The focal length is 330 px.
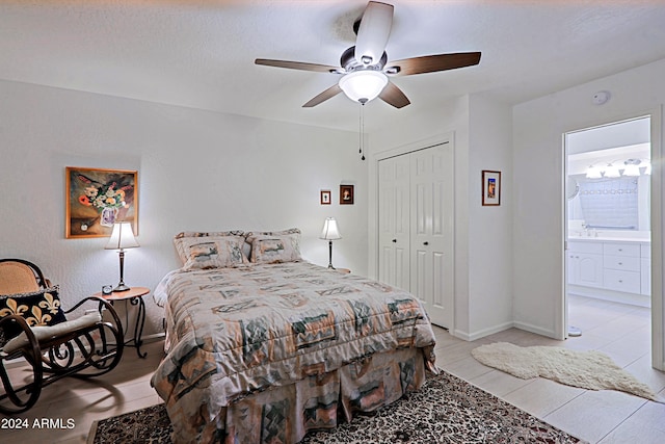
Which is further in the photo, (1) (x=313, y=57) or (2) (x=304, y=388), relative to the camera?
(1) (x=313, y=57)

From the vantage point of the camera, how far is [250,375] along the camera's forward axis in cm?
167

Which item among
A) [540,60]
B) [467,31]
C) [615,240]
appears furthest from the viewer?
[615,240]

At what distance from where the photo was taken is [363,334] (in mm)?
2053

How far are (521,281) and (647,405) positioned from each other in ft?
5.36

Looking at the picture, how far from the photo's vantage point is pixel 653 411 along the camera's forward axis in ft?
6.95

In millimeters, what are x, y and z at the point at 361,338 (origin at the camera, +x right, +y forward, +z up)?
(176, 2043, -716)

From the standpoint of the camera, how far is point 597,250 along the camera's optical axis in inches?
202

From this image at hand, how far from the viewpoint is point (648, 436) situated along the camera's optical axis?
1881mm

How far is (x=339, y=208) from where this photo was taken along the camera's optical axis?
4719mm

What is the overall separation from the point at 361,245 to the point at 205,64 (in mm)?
3116

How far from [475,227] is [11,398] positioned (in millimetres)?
3875

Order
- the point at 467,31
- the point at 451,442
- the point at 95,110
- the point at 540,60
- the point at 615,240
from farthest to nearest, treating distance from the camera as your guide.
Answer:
the point at 615,240 > the point at 95,110 > the point at 540,60 > the point at 467,31 > the point at 451,442

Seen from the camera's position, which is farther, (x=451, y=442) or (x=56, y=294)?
(x=56, y=294)

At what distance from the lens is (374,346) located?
2.08 meters

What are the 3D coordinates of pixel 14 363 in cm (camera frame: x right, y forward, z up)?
(-278, 290, -123)

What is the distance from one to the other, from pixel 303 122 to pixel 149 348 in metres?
3.09

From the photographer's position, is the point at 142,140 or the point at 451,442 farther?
the point at 142,140

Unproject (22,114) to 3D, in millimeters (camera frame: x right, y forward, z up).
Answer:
(-2792, 2990, 963)

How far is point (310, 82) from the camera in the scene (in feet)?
9.96

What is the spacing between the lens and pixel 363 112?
3.94 metres

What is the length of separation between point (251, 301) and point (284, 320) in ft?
1.08

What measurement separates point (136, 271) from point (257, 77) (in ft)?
7.61
